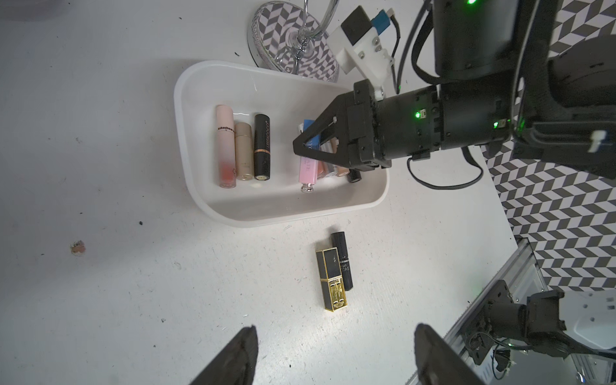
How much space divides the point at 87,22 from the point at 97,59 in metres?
0.042

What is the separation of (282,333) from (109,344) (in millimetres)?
164

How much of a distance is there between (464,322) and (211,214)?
1.592 ft

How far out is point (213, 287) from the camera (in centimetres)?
25.0

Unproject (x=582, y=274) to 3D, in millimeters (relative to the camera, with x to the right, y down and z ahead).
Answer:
(703, 192, 489)

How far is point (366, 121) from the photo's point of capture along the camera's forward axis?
0.200 m

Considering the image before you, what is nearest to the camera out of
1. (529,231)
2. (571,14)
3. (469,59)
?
(469,59)

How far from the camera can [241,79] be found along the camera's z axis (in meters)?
0.271

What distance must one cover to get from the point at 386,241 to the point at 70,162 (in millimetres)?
405

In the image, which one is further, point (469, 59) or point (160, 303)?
point (160, 303)

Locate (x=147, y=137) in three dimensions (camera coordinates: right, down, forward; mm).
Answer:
(-179, -56, 267)

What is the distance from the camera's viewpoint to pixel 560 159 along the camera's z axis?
0.145 metres

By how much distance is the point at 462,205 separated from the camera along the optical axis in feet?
1.602

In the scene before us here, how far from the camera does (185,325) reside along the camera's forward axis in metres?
0.231

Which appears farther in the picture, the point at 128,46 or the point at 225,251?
the point at 128,46

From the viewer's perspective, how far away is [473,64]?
0.512 feet

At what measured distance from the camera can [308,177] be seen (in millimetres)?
296

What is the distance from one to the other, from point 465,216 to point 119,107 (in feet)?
2.062

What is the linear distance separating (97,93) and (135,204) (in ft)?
0.392

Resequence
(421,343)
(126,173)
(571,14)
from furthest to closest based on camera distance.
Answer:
(571,14) → (126,173) → (421,343)

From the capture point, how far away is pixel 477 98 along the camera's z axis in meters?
0.172

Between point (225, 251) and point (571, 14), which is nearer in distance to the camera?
point (225, 251)

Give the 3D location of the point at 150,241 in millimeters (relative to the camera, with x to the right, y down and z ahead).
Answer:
(-163, 49, 240)
